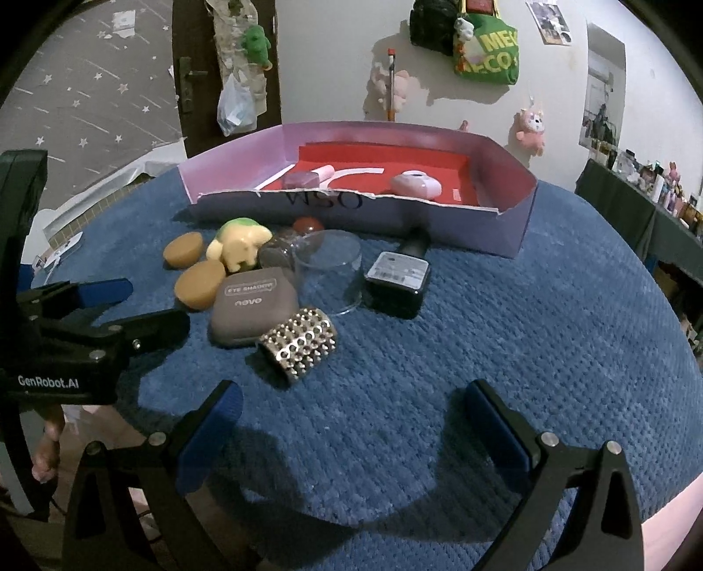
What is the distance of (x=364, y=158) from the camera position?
0.350 meters

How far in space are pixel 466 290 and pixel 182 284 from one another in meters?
0.184

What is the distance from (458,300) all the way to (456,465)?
0.098 meters

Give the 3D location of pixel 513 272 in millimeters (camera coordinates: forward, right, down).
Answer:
(174, 121, -24)

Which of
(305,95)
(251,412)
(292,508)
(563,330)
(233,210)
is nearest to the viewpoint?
(292,508)

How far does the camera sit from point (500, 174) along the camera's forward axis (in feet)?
0.759

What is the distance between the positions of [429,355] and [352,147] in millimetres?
335

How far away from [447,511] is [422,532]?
0.013 metres

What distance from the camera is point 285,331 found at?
0.370ft

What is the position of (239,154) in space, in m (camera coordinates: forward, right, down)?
(0.287, -0.146, -0.194)

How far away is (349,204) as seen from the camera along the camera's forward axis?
187 millimetres

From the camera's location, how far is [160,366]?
0.123 m

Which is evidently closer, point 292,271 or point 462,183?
point 292,271

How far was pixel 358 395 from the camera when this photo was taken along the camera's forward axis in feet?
0.376

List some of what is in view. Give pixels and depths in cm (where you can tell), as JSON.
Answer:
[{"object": "grey eye-shadow case", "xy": [253, 305], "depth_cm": 13.1}, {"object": "red floor", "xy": [432, 162], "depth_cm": 33.0}, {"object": "clear glass cup", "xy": [330, 268]}, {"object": "black bottle", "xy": [400, 277], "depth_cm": 14.0}, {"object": "studded metal cylinder", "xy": [299, 349], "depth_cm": 10.8}]

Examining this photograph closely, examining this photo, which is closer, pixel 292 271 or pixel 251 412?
pixel 251 412

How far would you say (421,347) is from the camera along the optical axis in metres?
0.132

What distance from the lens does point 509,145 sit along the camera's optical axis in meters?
1.078
